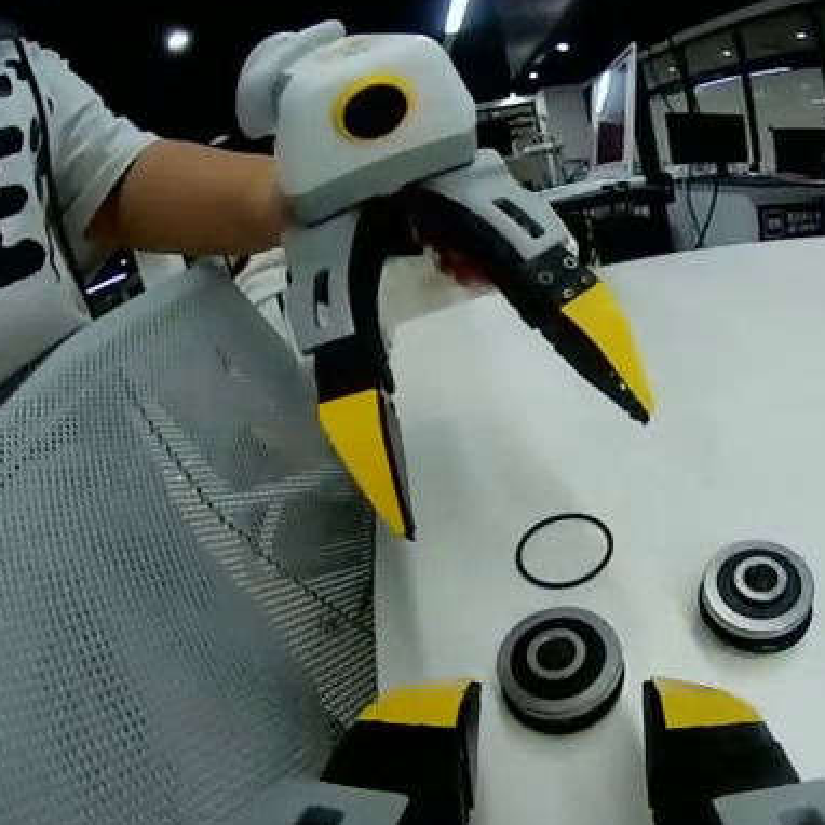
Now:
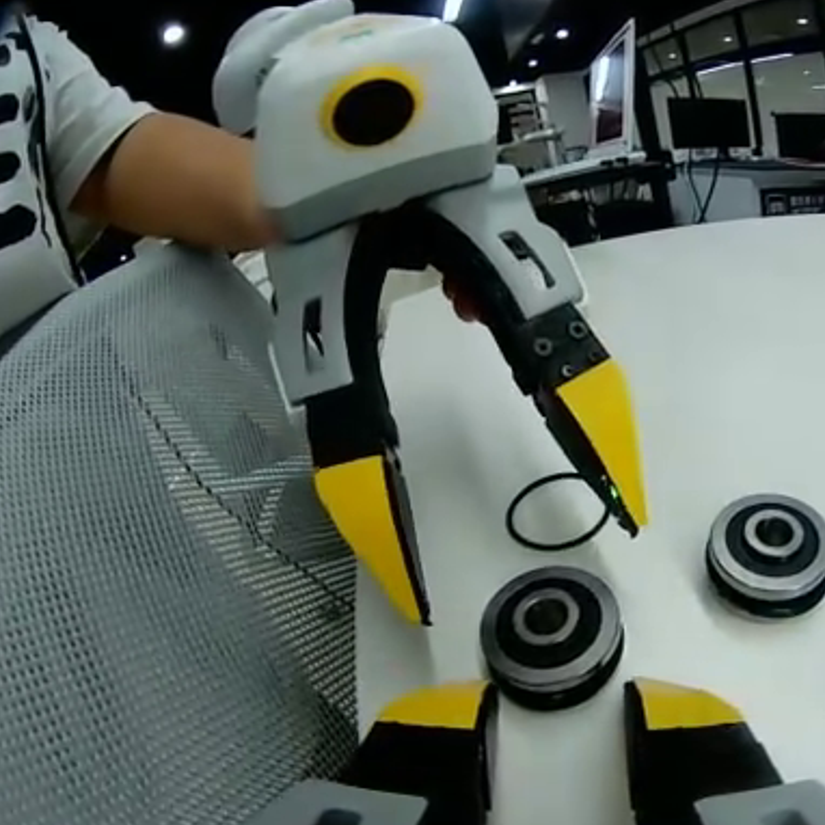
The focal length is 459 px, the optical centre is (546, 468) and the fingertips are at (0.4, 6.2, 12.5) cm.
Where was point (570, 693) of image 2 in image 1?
[578, 720]
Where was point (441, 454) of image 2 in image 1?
[447, 488]
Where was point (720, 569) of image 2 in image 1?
[711, 611]
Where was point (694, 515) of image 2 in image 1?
[689, 555]
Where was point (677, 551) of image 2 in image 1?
[673, 589]
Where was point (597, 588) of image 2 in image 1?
[601, 628]
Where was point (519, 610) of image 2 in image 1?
[532, 647]
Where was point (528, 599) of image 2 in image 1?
[539, 637]
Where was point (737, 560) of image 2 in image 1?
[727, 603]
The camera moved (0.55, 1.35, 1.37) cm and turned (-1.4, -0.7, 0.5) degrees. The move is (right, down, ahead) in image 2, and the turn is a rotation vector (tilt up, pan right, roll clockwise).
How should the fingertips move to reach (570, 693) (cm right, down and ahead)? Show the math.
Match in image 1: (578, 720)
Lens distortion: too large to triangulate
Depth by eye ~ 11.8 cm
Right of the camera ~ 0.7 cm
Down from the camera ~ 6.4 cm
Offset = (right, down, depth) - fingertips = (0.7, 6.4, 11.8) - (0.4, 6.2, 12.5) = (0.3, 0.2, -0.7) cm
Is that point where the fingertips would close? yes
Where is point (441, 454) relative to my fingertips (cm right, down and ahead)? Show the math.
Match in image 1: (447, 488)
Lens distortion: small
Without the rotation = (447, 488) rotated by (1.4, 0.7, -0.5) degrees = (453, 478)
Parallax in y = 478 - 454 = 24 px
Pixels from centre = 478 - 468 = 10 px
Depth = (focal length * move down - pixels from centre * move ahead) / parallax = (459 * 1.35 - 10 * 1.37) / 24 = (619.65 - 13.7) / 24 = 605.95 / 24 = 25.2 cm
Right of the camera = (x - centre x) * depth / focal length = (441 - 546) * 25.2 / 459 = -5.8 cm
Down from the camera = (y - centre y) * depth / focal length = (454 - 468) * 25.2 / 459 = -0.8 cm
Offset = (right, down, depth) - fingertips = (-5.8, -0.8, 25.2) - (0.4, 6.2, 12.5) = (-6.2, -7.0, 12.7) cm
Is that point where the fingertips would close? no
